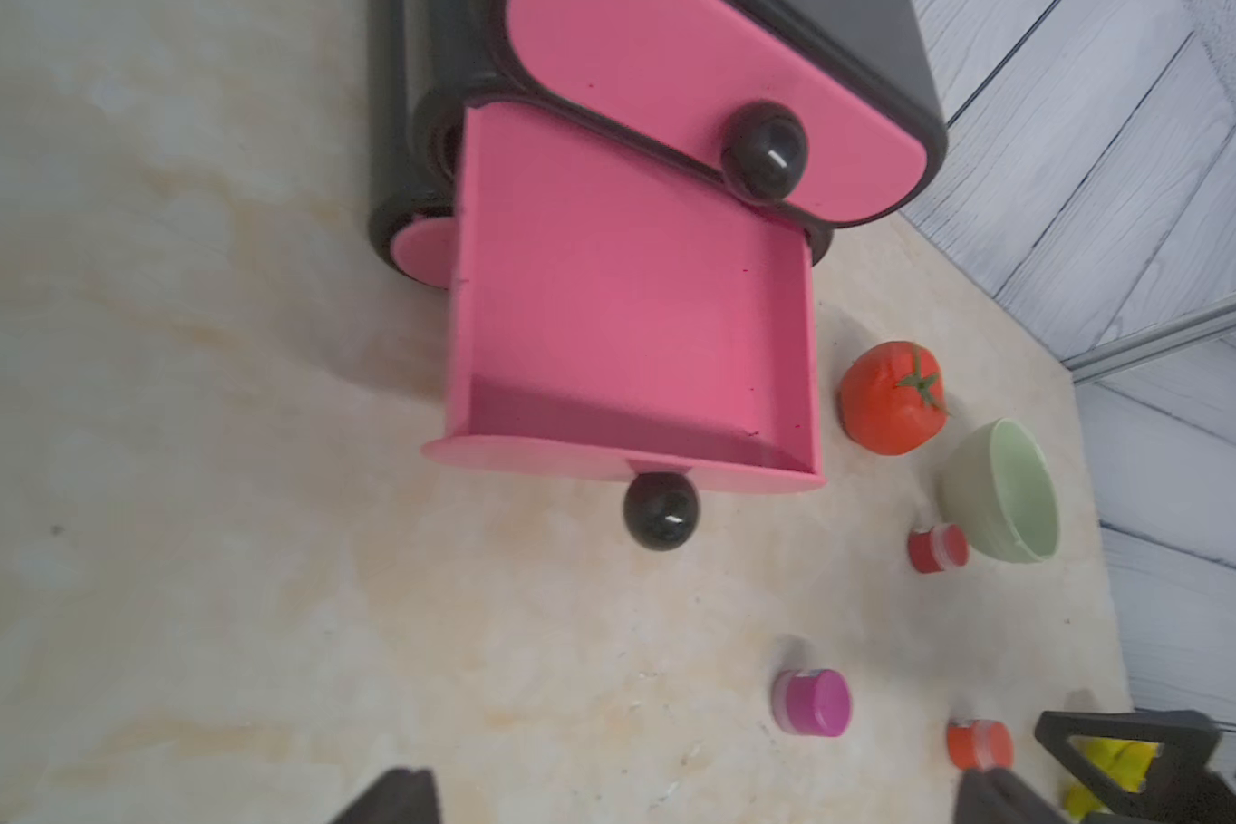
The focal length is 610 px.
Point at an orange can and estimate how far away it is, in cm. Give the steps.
Pixel: (978, 742)
Endpoints: (947, 744), (1013, 744)
Span in the image = 1013 - 947 = 66 px
True span ≈ 4.5 cm
Depth = focal length × true span / span in the image = 610 × 4.5 / 66 = 41.6 cm
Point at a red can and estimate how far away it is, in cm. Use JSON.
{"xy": [936, 547], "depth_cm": 46.9}
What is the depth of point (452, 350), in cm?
18.0
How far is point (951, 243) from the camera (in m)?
0.679
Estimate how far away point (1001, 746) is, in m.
0.431
